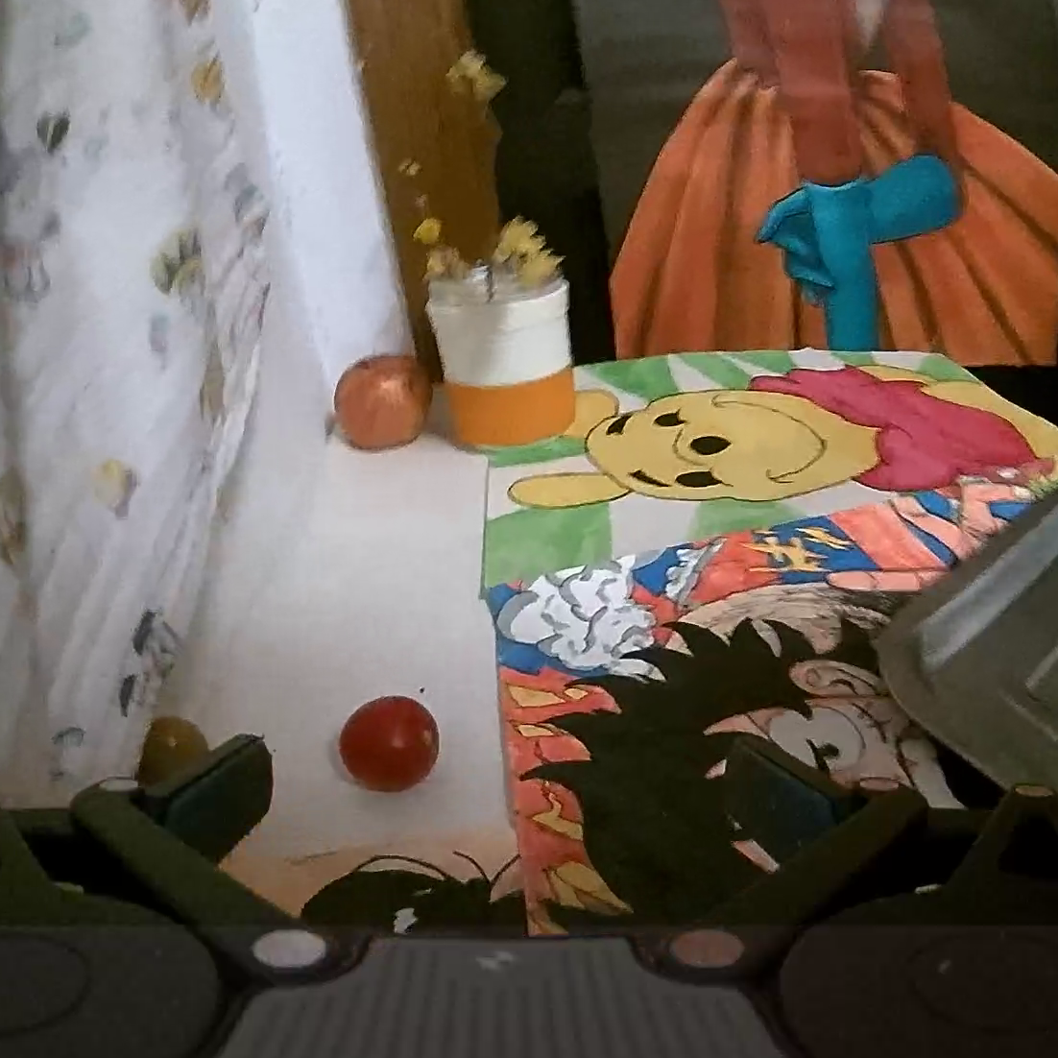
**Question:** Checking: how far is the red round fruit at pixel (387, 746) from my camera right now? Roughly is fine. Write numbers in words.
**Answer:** Eight inches

